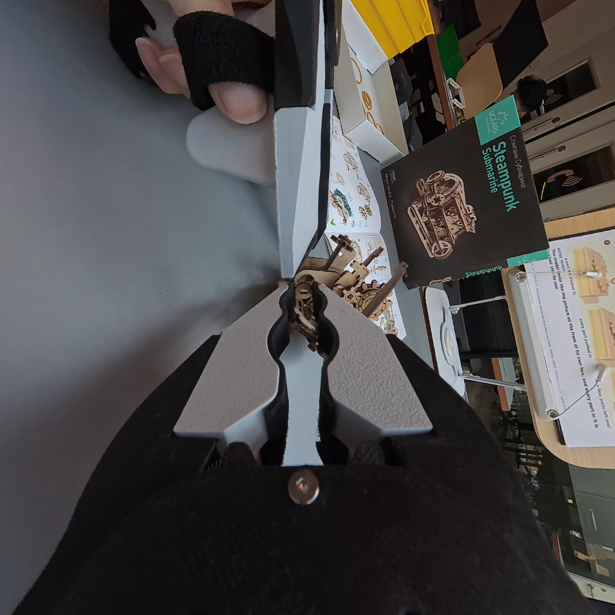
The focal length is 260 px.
> From this vantage point, how far off is the spot at (210, 330) in inches?
~6.1 inches.
> From this vantage point, how far off is the spot at (157, 378) in inches?
~5.1 inches.
> Any idea how far the spot at (157, 378) is from the spot at (134, 140) in inches?
~5.0 inches.
> the depth at the spot at (134, 140) in inches?
~5.5 inches.
